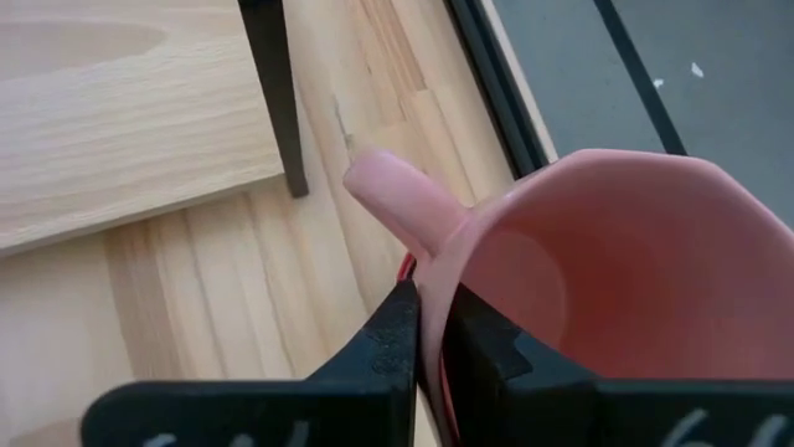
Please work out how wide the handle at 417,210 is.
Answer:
1.6 centimetres
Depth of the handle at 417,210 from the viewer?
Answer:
9.8 centimetres
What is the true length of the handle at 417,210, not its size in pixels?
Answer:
3.1 centimetres
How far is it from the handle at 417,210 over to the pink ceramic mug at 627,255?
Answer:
6.9 centimetres
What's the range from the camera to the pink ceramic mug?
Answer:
12.0 centimetres
